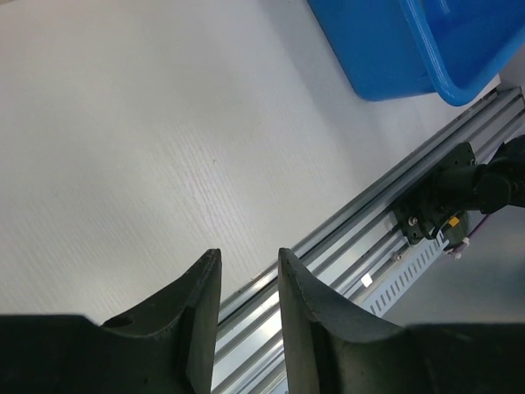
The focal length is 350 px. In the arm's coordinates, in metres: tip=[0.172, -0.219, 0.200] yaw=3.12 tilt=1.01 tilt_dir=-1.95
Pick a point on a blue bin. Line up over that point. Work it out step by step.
Blue bin: pixel (397, 48)
Going straight down, the gripper lands at: (149, 243)
Gap right in the image ≈ 0.220 m
Gap up in the image ≈ 0.192 m
Image right, in the arm's axes = (cos(yaw), sin(yaw)) = (cos(3.12), sin(3.12)) = (-1.000, 0.022)
Image up, in the arm's axes = (-sin(yaw), cos(yaw)) = (-0.022, -1.000)
Move = gap right · image right + gap up · image up = 0.220 · (-1.000, 0.022) + 0.192 · (-0.022, -1.000) = (-0.224, -0.187) m
Goal = tip + move = (0.172, -0.219) + (-0.224, -0.187) = (-0.052, -0.406) m
Length of the move = √((-0.224)² + (-0.187)²) = 0.292 m
Lined up before the move (within 0.02 m)? 0.292 ≥ 0.02, so no
